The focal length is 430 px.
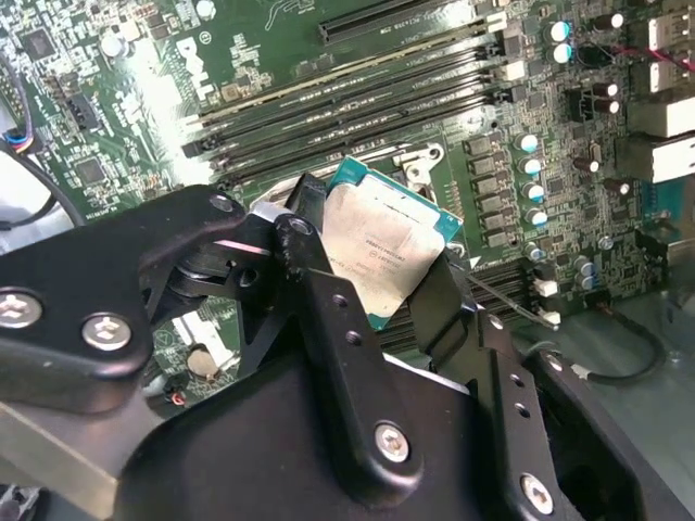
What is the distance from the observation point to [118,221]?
83 millimetres

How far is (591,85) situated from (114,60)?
0.745ft

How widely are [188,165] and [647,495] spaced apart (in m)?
0.21

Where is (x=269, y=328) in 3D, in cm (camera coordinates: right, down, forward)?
(-1.8, 1.6, 10.0)

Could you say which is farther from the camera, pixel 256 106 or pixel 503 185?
pixel 503 185

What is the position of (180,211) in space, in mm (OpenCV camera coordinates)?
(-37, -10, 95)

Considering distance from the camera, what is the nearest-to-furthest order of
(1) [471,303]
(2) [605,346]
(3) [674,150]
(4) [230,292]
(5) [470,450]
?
(5) [470,450] → (4) [230,292] → (1) [471,303] → (3) [674,150] → (2) [605,346]

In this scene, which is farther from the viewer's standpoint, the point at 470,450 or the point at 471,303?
the point at 471,303

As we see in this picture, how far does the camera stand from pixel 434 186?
22.6 cm

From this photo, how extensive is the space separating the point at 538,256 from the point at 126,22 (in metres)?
0.23

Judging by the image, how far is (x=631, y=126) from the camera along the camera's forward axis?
21.1cm

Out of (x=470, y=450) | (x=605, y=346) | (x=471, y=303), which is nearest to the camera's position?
(x=470, y=450)

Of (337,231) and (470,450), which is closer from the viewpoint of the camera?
(470,450)

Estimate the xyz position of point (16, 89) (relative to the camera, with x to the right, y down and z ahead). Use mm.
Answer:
(-156, -79, 201)

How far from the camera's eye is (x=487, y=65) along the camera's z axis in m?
0.20

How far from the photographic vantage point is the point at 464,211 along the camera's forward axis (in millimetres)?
232

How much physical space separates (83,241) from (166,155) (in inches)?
6.14

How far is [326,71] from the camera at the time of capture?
202 millimetres

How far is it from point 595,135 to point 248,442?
229 mm

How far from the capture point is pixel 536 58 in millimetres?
203

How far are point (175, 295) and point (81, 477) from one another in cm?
5.0

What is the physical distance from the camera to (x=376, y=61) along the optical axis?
7.87 inches

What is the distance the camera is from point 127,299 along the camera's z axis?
0.224ft
